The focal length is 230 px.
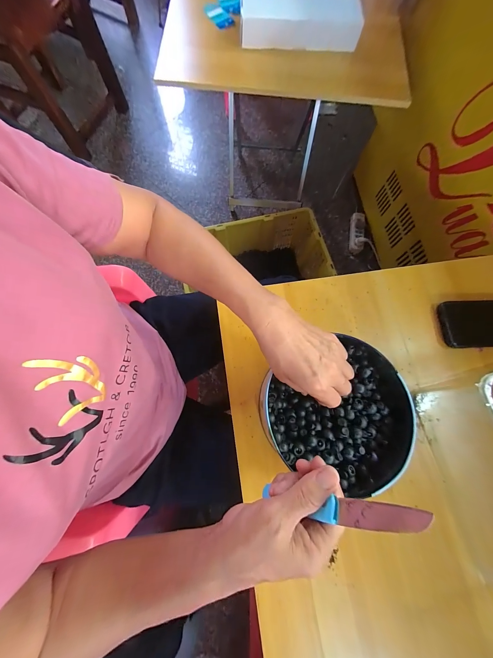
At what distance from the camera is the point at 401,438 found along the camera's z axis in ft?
1.072

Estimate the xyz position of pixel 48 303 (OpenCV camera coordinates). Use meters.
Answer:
(-0.151, -0.019, 0.178)

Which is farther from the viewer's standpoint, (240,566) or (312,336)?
(312,336)

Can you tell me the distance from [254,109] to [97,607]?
1672 mm

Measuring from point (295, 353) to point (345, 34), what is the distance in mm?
787

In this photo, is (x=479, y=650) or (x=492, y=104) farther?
(x=492, y=104)

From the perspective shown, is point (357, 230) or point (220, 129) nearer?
point (357, 230)

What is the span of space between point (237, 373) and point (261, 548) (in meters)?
0.219

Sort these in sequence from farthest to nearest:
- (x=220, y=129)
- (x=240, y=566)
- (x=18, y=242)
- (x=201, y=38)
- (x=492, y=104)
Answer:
1. (x=220, y=129)
2. (x=201, y=38)
3. (x=492, y=104)
4. (x=240, y=566)
5. (x=18, y=242)

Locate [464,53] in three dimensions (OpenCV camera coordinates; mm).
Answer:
(695, -876, 744)

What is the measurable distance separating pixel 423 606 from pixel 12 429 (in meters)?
0.517

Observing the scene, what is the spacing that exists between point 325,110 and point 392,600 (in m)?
1.740

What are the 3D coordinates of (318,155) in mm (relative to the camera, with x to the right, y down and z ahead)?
(414, -989, 1336)

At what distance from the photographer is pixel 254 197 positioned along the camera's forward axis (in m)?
1.090

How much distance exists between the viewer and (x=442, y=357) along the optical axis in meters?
0.384

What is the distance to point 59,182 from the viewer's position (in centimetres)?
19.7

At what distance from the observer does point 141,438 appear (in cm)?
34.1

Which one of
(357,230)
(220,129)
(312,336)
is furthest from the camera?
(220,129)

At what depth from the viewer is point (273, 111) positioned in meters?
1.163

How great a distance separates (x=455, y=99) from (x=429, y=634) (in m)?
1.430

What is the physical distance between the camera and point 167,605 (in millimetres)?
202

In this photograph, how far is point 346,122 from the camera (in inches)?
46.65

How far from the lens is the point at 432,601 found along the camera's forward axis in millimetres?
310
